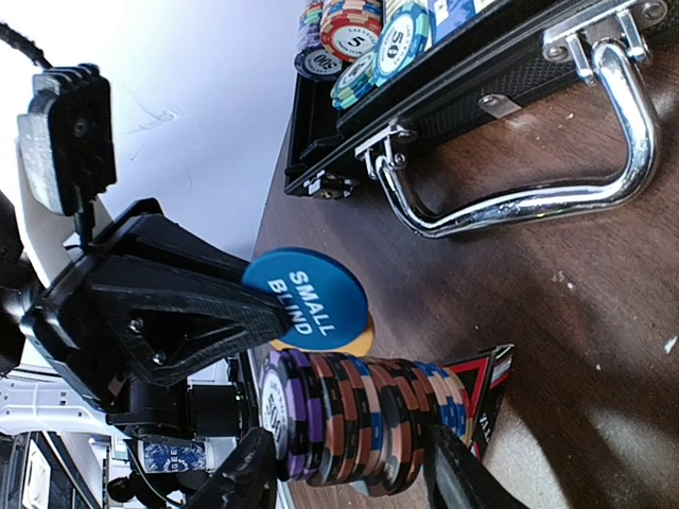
1. to point at the black case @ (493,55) how must the gripper move in left right and up down
I need it in inches. A rough figure will do. Tell me briefly.
Jog 2 inches to the right and 4 inches up.
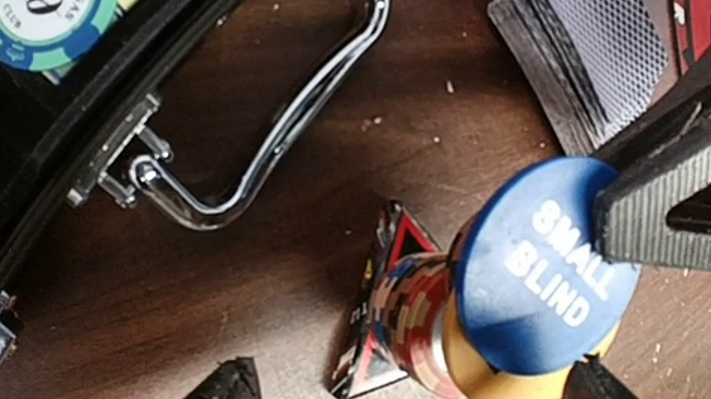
2. to point at the black carry case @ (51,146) how must the gripper move in left right and up down
I need it in inches. A rough figure will do. Tell me briefly.
Jog 3 inches to the left and 2 inches up.
